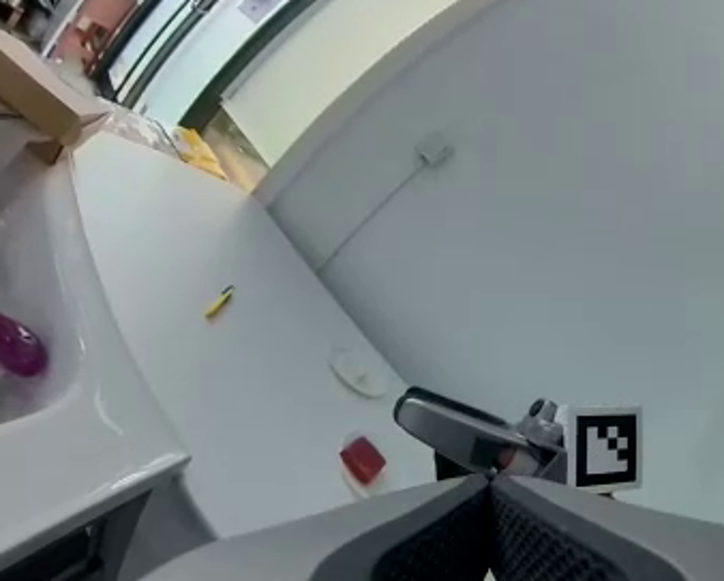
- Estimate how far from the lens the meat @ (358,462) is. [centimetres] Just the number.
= 45.6
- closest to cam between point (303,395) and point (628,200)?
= point (303,395)
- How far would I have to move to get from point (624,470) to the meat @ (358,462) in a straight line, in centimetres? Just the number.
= 37.7
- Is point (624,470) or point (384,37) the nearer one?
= point (624,470)
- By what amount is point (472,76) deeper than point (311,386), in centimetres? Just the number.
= 29.5
